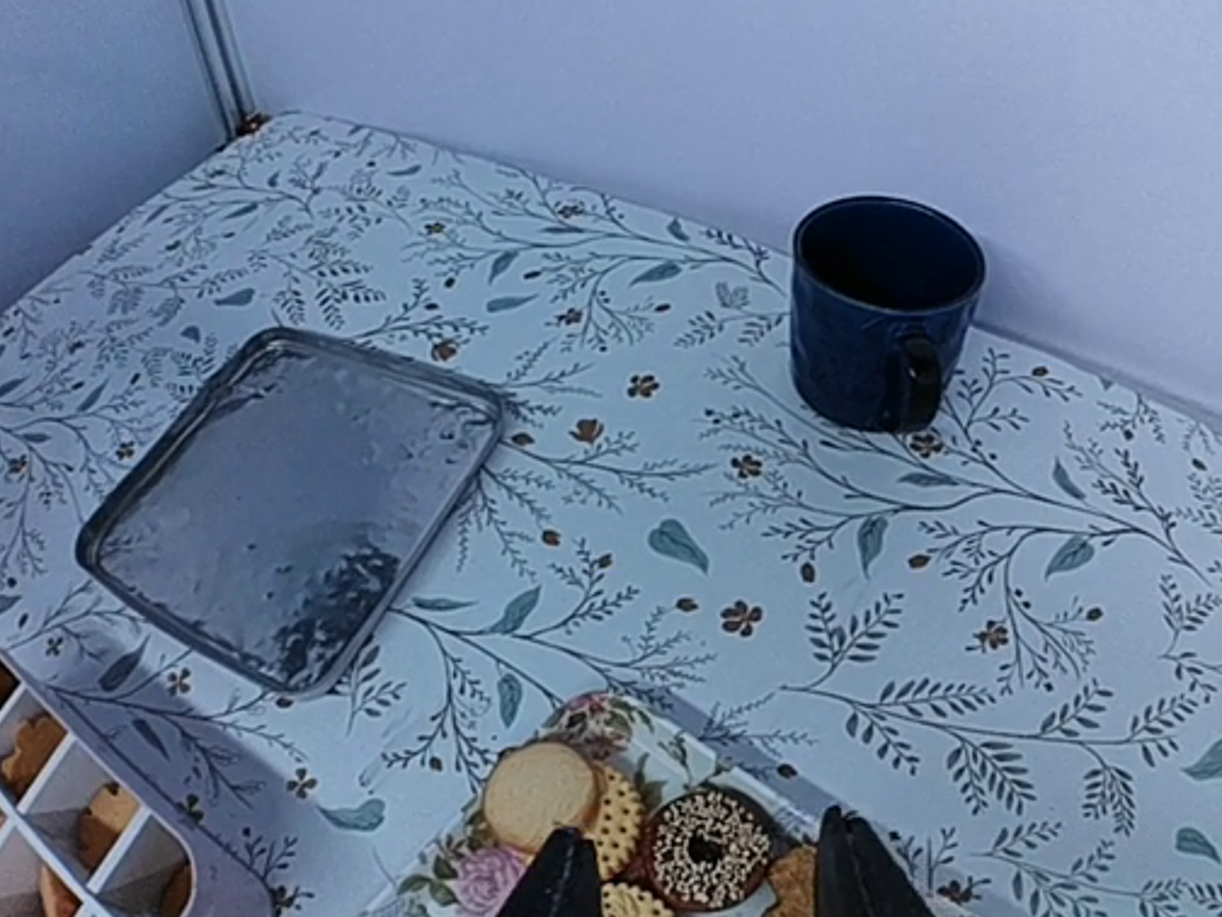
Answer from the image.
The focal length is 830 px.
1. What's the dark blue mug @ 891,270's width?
Roughly 8 cm.
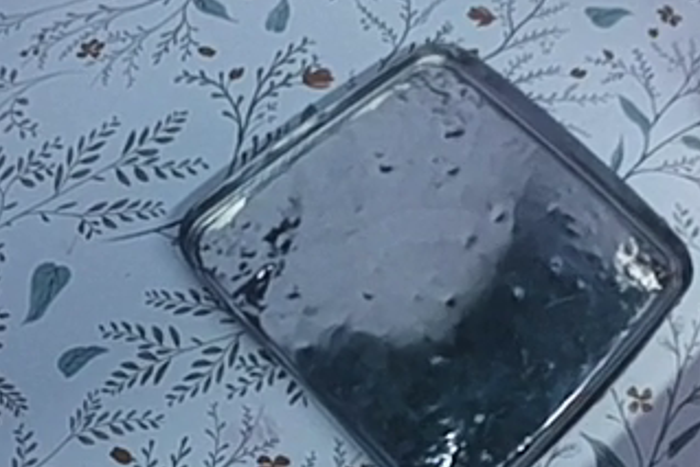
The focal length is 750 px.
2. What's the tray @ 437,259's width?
Roughly 19 cm.
